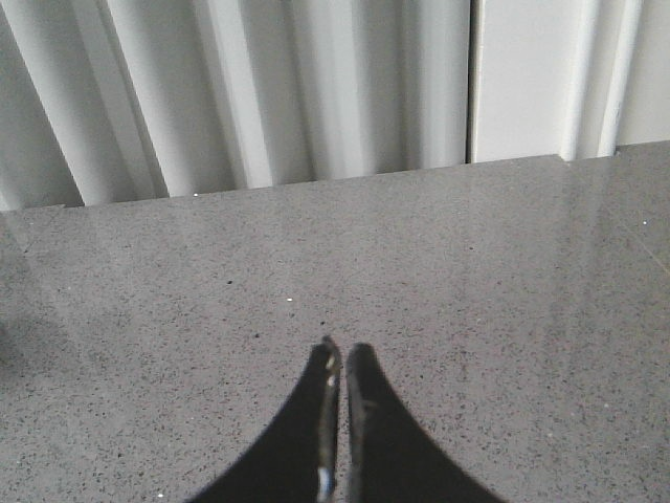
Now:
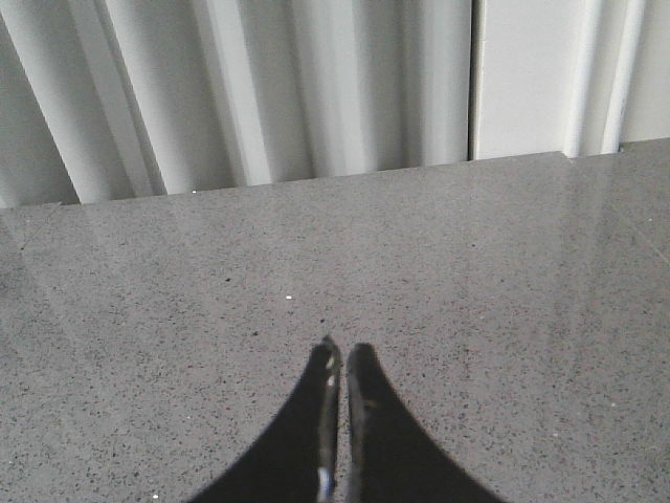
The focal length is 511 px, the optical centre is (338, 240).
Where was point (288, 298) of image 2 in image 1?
[289, 300]
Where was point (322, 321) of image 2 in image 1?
[323, 323]
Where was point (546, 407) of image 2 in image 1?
[541, 407]
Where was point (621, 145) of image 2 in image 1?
[617, 148]
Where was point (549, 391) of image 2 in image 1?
[543, 392]
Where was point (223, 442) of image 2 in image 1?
[226, 442]
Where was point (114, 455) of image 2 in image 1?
[120, 455]
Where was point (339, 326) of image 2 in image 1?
[339, 328]
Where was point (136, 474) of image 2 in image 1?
[141, 473]
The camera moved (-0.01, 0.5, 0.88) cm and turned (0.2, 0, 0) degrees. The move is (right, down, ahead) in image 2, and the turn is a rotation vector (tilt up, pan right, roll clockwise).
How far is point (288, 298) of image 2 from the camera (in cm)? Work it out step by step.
Same point in image 1: (289, 300)
Lens distortion: small
Corrected for the turn = (289, 300) rotated by (-0.2, 0, 0) degrees = (289, 302)
Parallax in y = 302 - 298 = 4 px, too small to triangulate
Depth by eye: about 48.5 cm
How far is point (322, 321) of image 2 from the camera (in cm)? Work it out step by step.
Same point in image 1: (323, 323)
Lens distortion: small
Corrected for the turn = (323, 323) rotated by (-0.2, 0, 0) degrees = (323, 325)
Parallax in y = 325 - 321 = 4 px, too small to triangulate
Depth by eye: about 45.3 cm
